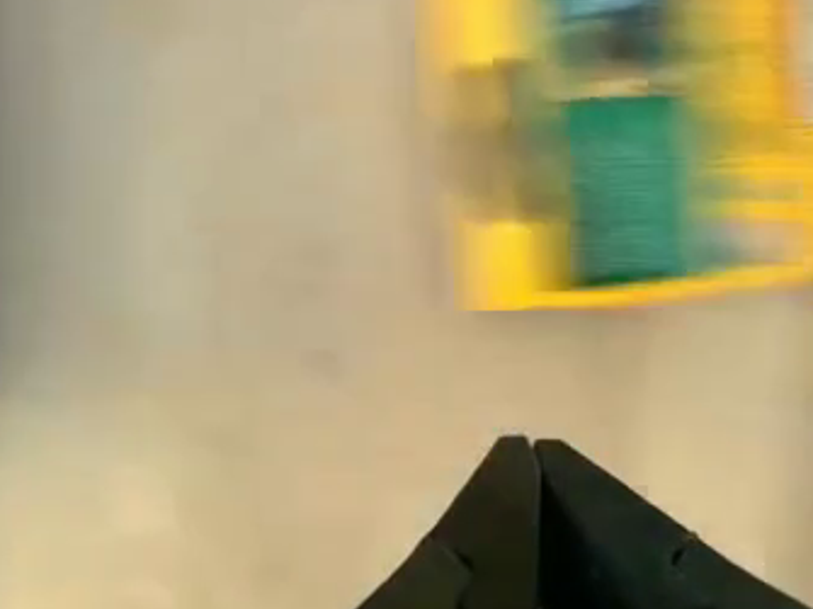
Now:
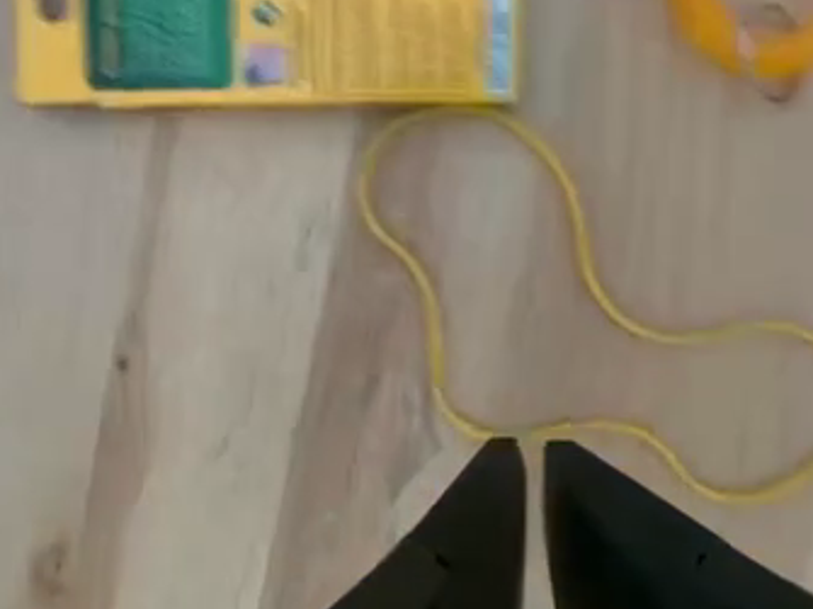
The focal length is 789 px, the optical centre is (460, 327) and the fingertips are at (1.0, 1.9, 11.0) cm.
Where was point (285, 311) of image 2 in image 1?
[749, 475]
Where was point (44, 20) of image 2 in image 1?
[490, 223]
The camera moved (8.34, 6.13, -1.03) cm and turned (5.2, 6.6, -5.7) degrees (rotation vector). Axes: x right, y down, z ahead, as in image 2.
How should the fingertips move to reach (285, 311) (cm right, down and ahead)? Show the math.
Same point in image 1: (749, 475)
Lens distortion: small
With the camera's turn undone = (749, 475) rotated by (-5.2, -6.6, 5.7) degrees = (636, 568)
Disparity in x = 636 - 285 = 351 px
Pixels from centre = 636 - 460 = 176 px
Depth = (focal length * move right - pixels from centre * move ahead) / disparity = (789 * 8.34 - 176 * (-1.03)) / 351 = (6580.26 - (-181.28)) / 351 = 6761.54 / 351 = 19.3 cm
Right of the camera = (x - centre x) * depth / focal length = (285 - 460) * 19.3 / 789 = -4.3 cm
Down from the camera = (y - centre y) * depth / focal length = (311 - 327) * 19.3 / 789 = -0.4 cm
From the fingertips = (right, down, depth) - fingertips = (-4.3, -0.4, 19.3) - (1.0, 1.9, 11.0) = (-5.3, -2.3, 8.3) cm
If I closed now, would that point be between the fingertips? no
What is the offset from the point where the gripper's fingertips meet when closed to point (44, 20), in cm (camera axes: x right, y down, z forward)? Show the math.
Same point in image 1: (490, 223)
Lens distortion: small
With the camera's turn undone = (490, 223) rotated by (-5.2, -6.6, 5.7) degrees = (406, 294)
Disparity in x = 406 - 44 = 362 px
Pixels from centre = 406 - 460 = -54 px
Depth = (focal length * move right - pixels from centre * move ahead) / disparity = (789 * 8.34 - (-54) * (-1.03)) / 362 = (6580.26 - 55.62) / 362 = 6524.64 / 362 = 18.0 cm
Right of the camera = (x - centre x) * depth / focal length = (44 - 460) * 18.0 / 789 = -9.5 cm
Down from the camera = (y - centre y) * depth / focal length = (20 - 327) * 18.0 / 789 = -7.0 cm
From the fingertips = (right, down, depth) - fingertips = (-9.5, -7.0, 18.0) - (1.0, 1.9, 11.0) = (-10.5, -8.9, 7.0) cm
If I closed now, would that point be between the fingertips? no
